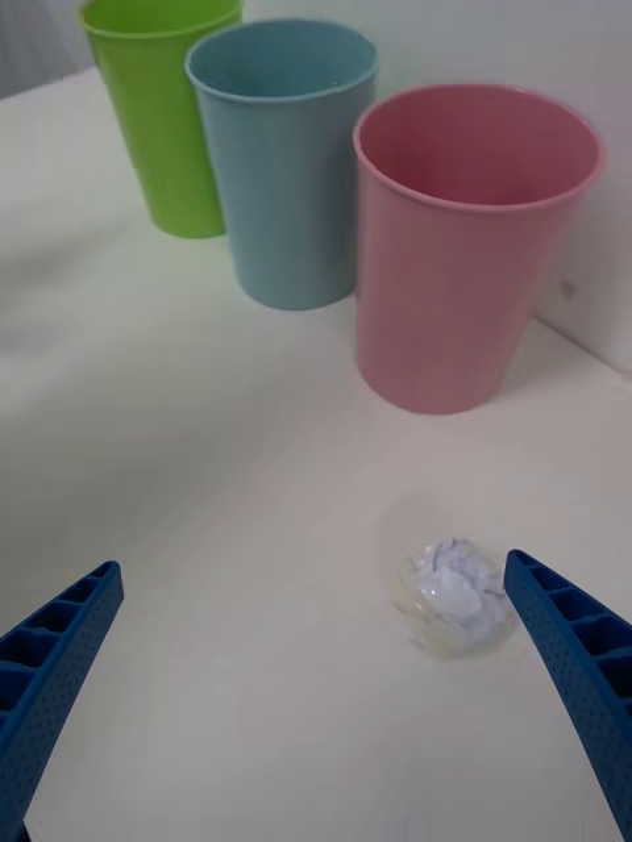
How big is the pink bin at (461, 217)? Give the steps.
Actual span ≈ 25.2 cm
Edge pixels: (478, 86), (484, 401)
Span in pixels = √((484 - 478)² + (401 - 86)²) = 315 px
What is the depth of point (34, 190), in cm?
72.2
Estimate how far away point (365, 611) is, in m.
0.388
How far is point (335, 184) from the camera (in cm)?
45.4
